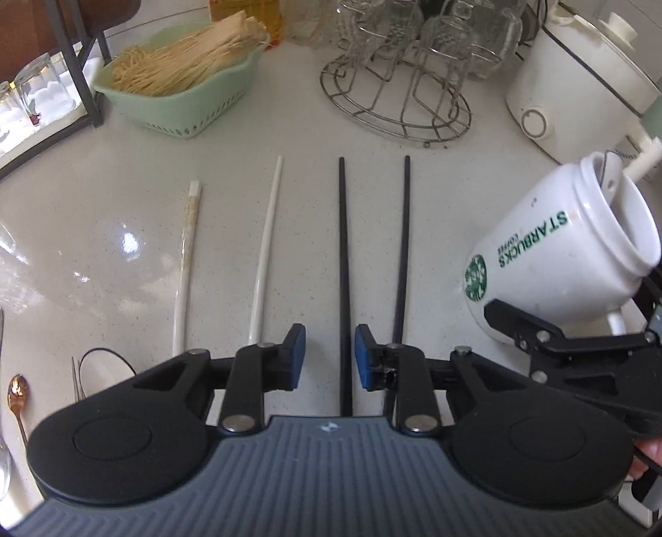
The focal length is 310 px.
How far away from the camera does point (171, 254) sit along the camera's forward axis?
7.48 inches

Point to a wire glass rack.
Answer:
(397, 99)

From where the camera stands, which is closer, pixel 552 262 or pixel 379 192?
pixel 552 262

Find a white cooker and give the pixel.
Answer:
(579, 83)

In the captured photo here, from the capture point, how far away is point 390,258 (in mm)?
211

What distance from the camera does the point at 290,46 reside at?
32.8 cm

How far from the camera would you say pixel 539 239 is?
0.131 metres

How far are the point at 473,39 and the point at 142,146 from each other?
0.357m

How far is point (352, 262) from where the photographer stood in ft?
0.675

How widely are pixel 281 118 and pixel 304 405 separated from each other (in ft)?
0.772

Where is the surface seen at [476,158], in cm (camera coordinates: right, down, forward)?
(14.5, -10.1, 27.2)

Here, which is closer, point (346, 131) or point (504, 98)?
point (346, 131)

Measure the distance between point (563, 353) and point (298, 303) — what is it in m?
0.153

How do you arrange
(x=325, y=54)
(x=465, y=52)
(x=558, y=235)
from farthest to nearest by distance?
(x=325, y=54), (x=465, y=52), (x=558, y=235)

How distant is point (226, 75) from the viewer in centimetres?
19.3

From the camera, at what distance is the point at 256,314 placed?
18.0 centimetres

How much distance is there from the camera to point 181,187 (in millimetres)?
214

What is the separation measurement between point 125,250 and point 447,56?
13.98 inches

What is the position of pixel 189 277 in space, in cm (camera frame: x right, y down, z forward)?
(-9.1, 1.1, 18.6)

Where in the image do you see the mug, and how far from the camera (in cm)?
(567, 252), 11.7 cm
